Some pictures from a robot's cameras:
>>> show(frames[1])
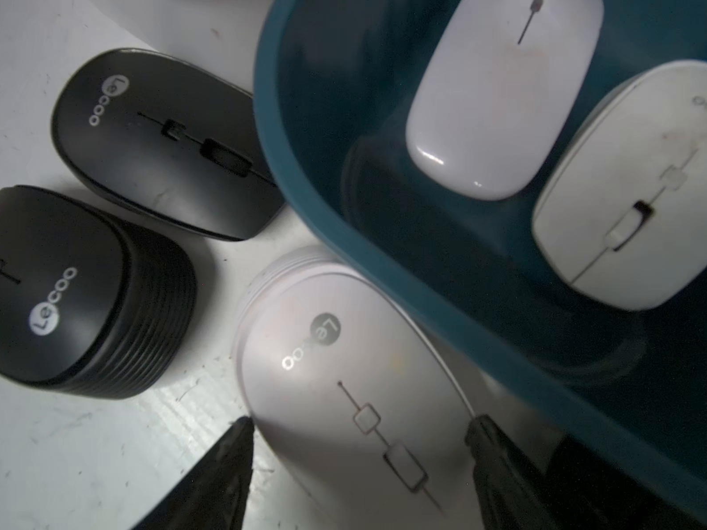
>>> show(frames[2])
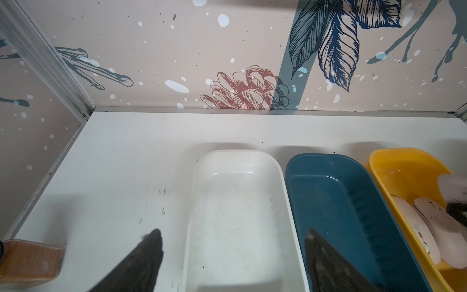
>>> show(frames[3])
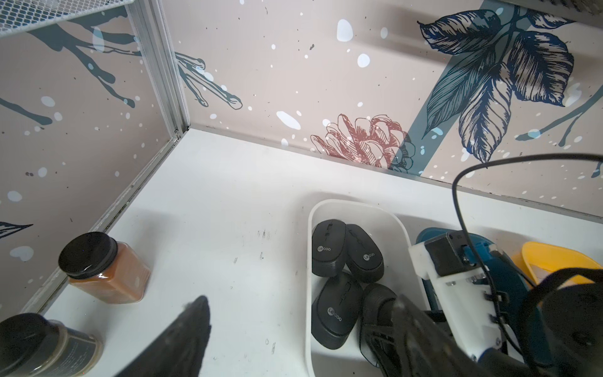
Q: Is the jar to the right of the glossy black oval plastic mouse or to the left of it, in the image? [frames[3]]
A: left
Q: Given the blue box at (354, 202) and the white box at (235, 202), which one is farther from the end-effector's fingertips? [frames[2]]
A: blue box
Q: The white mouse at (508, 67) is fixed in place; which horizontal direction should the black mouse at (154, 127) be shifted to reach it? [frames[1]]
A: right
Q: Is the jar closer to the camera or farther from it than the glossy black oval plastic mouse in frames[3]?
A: closer
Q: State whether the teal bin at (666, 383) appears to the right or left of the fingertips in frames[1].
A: right
